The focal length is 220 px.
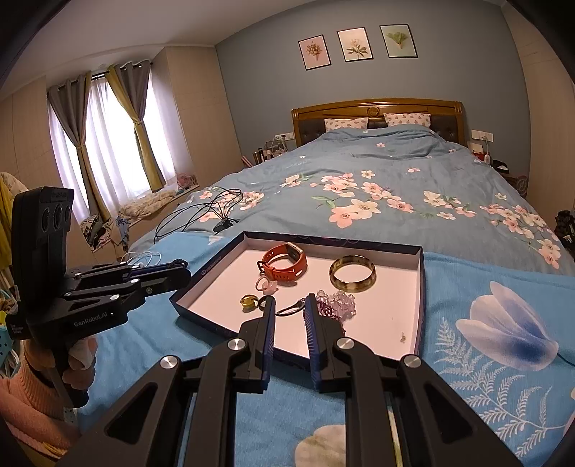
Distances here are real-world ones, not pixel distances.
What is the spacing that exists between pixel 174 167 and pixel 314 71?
2.04m

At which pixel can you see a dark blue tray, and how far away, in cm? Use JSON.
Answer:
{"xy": [420, 287], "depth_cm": 21.8}

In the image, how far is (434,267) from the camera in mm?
253

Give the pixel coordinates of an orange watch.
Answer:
[285,266]

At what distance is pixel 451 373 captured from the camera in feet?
0.45

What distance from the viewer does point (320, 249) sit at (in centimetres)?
33.3

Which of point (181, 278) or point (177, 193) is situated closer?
point (181, 278)

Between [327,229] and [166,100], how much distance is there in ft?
8.76

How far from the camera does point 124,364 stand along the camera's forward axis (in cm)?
20.8

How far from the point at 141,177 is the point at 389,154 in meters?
2.53

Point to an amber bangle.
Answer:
[352,274]

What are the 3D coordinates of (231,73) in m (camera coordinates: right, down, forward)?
(-0.753, -2.324, 2.175)

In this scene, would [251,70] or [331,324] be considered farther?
[251,70]

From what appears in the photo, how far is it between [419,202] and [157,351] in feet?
2.59

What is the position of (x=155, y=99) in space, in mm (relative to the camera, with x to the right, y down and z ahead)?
(-1644, -1841, 1881)

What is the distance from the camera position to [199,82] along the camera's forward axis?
201.1 centimetres

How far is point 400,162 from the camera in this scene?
3.385 ft

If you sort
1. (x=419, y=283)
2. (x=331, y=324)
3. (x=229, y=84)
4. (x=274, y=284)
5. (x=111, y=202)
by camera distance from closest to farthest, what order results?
(x=331, y=324) < (x=419, y=283) < (x=274, y=284) < (x=111, y=202) < (x=229, y=84)

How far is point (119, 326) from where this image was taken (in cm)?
27.1

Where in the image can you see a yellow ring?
[249, 301]

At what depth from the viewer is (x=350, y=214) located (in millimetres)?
549
